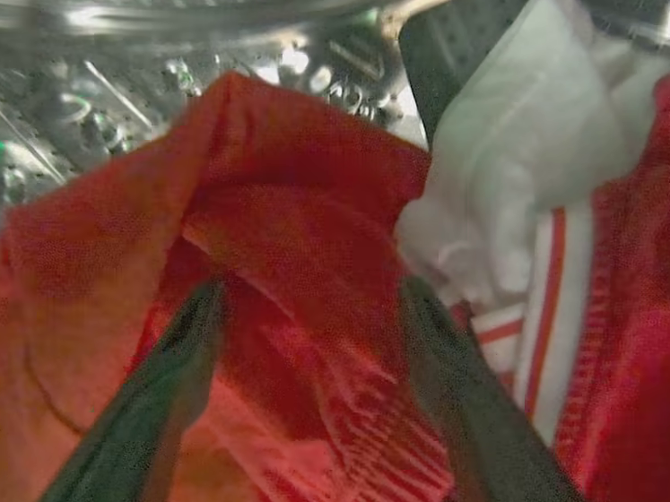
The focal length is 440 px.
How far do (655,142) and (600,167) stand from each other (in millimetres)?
17

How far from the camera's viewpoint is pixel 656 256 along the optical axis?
0.111 meters

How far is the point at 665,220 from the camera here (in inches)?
4.52

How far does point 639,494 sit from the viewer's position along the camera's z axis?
9.7cm

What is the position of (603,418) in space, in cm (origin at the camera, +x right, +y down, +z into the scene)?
(6.3, 3.9, 10.4)

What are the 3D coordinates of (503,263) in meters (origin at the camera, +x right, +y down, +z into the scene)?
(0.049, 0.004, 0.131)

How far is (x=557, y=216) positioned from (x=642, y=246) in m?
0.023

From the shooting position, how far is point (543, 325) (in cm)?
12.1

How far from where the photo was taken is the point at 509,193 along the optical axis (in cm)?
13.3

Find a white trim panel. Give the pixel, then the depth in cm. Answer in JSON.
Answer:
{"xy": [539, 133], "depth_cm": 14.9}

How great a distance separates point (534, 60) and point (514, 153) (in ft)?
0.137

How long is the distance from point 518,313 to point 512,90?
81 mm

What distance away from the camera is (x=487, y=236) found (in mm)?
130

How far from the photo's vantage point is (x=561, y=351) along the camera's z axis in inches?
4.68

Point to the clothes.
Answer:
[289,177]

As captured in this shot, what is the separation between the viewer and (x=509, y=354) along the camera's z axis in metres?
0.125
